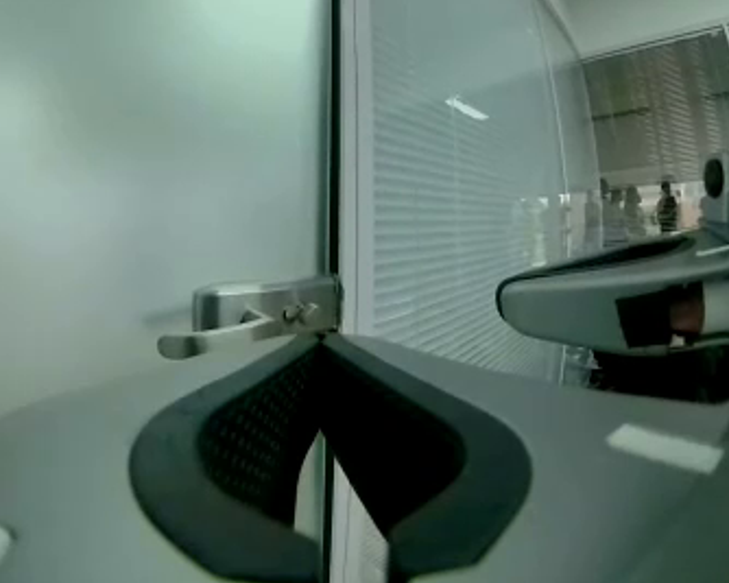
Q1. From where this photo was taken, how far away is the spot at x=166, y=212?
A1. It's about 0.275 metres away.

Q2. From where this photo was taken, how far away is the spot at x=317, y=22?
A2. It's about 0.344 metres away.

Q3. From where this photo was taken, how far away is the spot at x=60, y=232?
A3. It's about 0.212 metres away.

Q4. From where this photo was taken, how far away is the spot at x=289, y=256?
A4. It's about 0.385 metres away.

